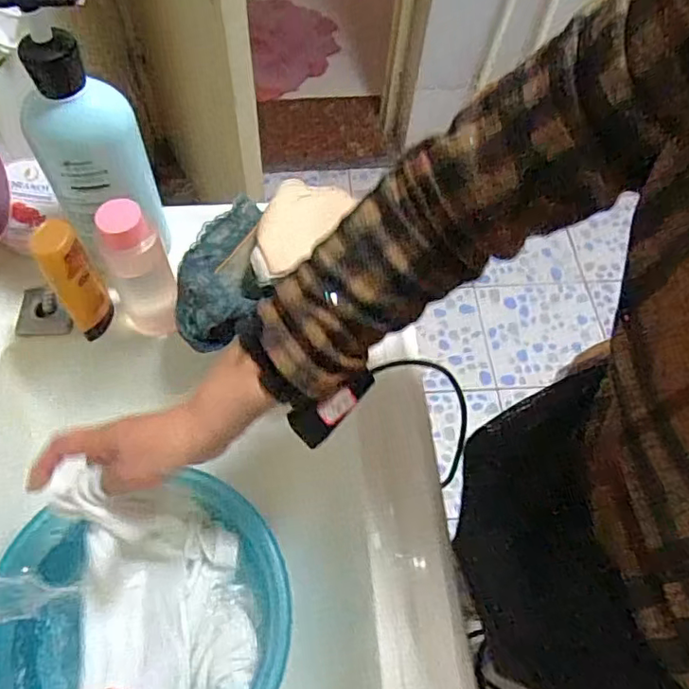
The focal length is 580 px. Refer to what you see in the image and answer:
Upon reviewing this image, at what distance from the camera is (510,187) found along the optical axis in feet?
0.994

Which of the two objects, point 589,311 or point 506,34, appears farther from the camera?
point 589,311

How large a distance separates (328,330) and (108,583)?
26.7cm

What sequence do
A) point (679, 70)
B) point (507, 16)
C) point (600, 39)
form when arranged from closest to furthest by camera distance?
point (679, 70), point (600, 39), point (507, 16)

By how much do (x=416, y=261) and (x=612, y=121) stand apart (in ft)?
0.408

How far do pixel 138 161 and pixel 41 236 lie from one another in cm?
10.2

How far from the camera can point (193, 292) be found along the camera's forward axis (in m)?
0.523

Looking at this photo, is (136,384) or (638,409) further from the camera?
(136,384)

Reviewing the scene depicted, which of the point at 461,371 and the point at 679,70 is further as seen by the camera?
the point at 461,371

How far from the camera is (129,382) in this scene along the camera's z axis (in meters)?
0.589

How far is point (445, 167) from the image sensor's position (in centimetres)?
32.4

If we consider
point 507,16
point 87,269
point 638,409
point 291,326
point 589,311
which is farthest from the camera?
point 589,311

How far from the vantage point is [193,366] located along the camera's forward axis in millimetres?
601

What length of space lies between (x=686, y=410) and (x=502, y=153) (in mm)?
146

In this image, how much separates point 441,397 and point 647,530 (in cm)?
111.6

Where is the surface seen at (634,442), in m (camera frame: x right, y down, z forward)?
(0.139, 0.047, 0.292)

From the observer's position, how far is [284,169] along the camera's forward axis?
5.342 feet

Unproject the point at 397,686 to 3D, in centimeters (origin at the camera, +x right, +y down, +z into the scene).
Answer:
(4.1, 27.8, 48.1)

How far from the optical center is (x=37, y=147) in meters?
0.435

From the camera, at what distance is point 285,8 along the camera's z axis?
6.390ft

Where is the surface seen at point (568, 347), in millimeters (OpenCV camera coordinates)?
(547, 6, 1475)

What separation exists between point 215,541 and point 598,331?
1228mm

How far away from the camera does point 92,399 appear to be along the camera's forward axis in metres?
0.580
